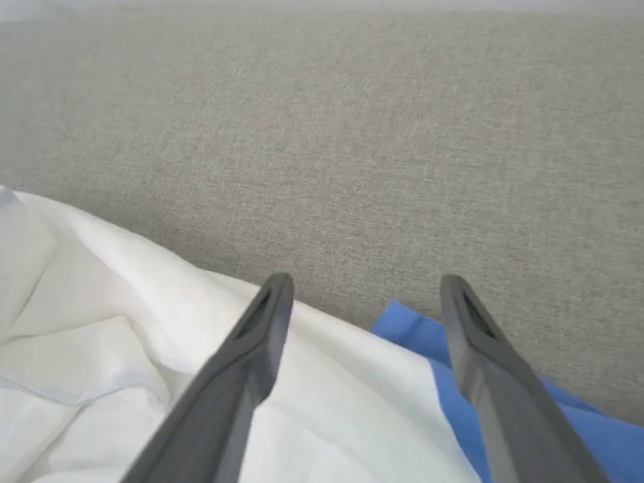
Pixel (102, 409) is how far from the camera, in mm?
about 228 mm

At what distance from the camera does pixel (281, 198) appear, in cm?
about 25.0 cm

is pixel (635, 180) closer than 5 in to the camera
no

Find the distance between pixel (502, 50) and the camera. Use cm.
about 24.8 cm

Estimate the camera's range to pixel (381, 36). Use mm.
about 283 mm

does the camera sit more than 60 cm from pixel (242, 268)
no

